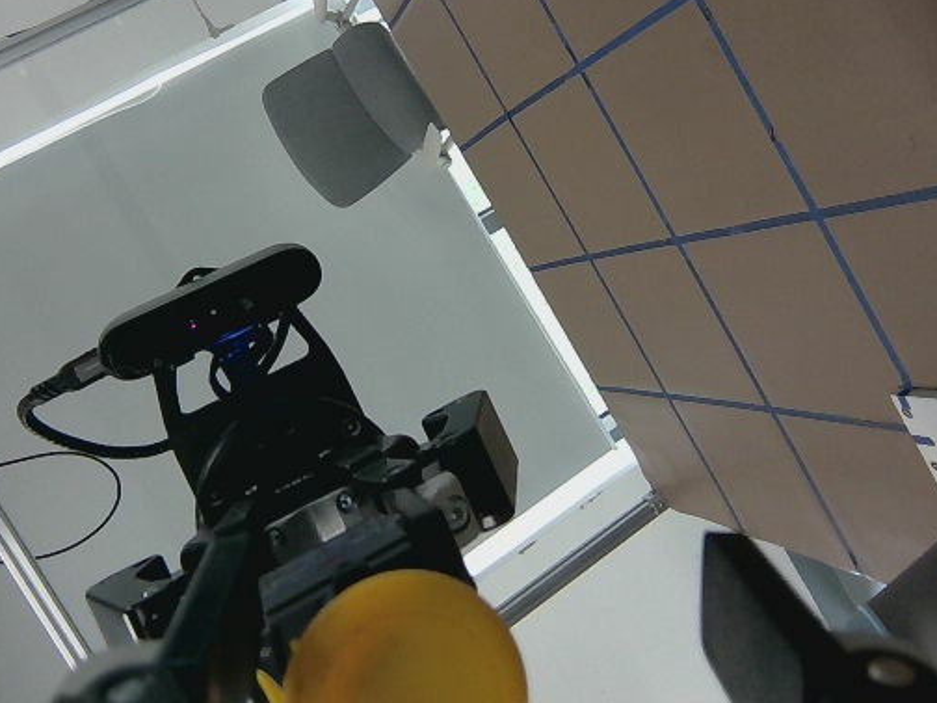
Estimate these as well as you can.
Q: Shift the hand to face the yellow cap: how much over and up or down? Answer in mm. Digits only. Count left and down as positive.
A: [12, 5]
